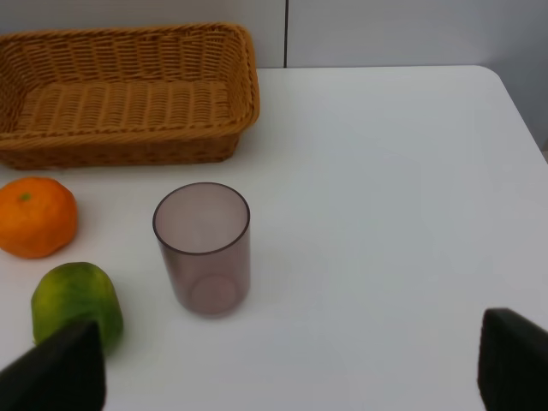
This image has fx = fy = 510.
[INFO] farther from camera (the surface at (312,71) vs the surface at (91,207)): the surface at (312,71)
[INFO] closer to viewer the surface at (468,258) vs the surface at (364,122): the surface at (468,258)
[INFO] nearer the camera, the surface at (169,83) or the surface at (473,336): the surface at (473,336)
[INFO] the surface at (91,207) → the surface at (312,71) length: 34.8 cm
[INFO] the surface at (150,184) z-depth: 53.6 cm
[INFO] distance between the surface at (468,258) and the surface at (169,83): 41.8 cm
